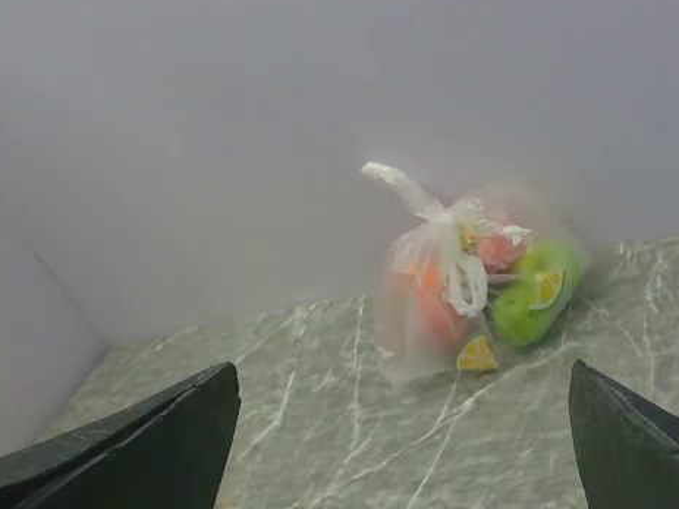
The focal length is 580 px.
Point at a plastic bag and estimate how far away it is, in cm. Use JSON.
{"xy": [483, 276], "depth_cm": 64.3}
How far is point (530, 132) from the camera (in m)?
0.739
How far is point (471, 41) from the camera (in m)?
0.680
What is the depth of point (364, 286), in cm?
93.6
